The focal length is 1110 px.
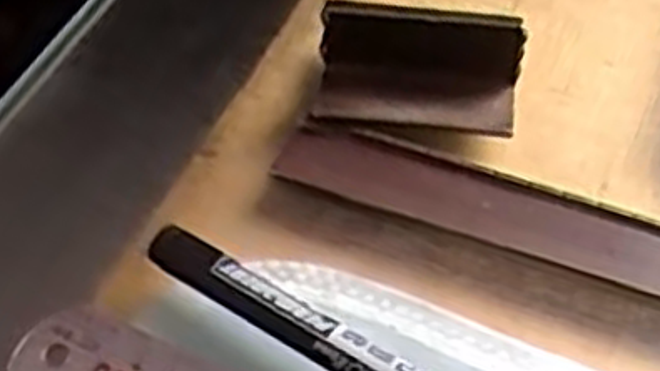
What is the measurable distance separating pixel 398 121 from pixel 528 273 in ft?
0.23

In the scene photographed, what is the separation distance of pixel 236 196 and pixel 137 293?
0.05 meters

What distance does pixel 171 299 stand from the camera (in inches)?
14.12

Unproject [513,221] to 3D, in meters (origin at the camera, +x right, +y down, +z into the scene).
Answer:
(0.059, 0.012, 0.354)

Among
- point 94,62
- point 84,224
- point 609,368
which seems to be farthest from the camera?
point 94,62

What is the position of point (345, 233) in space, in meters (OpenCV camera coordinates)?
(0.005, 0.015, 0.361)

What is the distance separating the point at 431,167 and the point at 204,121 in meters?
0.08

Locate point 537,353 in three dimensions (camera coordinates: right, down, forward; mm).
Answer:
(64, 52, 335)

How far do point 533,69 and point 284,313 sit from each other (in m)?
0.14

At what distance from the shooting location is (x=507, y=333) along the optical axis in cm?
34.0

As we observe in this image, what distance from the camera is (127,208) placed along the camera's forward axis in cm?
37.3

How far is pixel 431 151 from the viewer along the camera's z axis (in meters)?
0.37

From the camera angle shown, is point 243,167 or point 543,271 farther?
point 243,167

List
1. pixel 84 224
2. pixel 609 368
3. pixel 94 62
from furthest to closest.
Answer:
pixel 94 62
pixel 84 224
pixel 609 368

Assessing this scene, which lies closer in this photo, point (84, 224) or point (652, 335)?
point (652, 335)

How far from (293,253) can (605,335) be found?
0.10m

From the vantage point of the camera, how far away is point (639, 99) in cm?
39.3

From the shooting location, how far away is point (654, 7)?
426mm

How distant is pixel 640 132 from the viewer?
382 millimetres

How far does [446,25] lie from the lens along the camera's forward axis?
1.242 feet

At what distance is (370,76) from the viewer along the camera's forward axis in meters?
0.39

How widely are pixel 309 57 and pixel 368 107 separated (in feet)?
0.15
